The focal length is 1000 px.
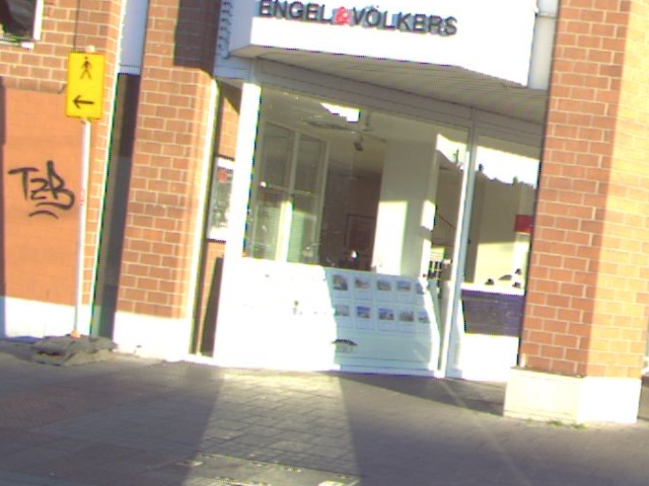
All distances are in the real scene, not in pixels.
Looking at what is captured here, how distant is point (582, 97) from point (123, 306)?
5289mm

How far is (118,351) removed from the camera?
1149cm

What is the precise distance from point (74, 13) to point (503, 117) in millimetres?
4808

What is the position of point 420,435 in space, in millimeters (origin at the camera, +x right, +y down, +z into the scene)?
(777, 1527, 8247)

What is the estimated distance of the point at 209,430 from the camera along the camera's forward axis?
8.06 metres

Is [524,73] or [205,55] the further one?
[205,55]

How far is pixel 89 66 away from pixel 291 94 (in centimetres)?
226

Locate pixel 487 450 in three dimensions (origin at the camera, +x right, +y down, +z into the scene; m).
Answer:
(1.28, 1.60, 7.92)

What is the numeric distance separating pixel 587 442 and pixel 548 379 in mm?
1082

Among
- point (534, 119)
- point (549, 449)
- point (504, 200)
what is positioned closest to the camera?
point (549, 449)

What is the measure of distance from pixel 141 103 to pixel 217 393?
11.2 ft

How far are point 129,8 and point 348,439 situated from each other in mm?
5815

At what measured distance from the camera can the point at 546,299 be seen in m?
9.79

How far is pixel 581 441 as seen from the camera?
8.45 meters

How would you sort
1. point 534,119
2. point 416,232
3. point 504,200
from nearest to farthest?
point 534,119 → point 416,232 → point 504,200

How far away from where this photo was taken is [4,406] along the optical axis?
27.9 feet

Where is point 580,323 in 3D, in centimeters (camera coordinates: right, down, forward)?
(250, 76, 966)

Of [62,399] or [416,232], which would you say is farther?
[416,232]

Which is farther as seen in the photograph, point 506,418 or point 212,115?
point 212,115

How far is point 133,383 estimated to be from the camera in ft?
32.3

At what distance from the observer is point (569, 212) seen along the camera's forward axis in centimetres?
975

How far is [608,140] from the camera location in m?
9.61

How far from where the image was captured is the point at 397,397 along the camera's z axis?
10180 mm
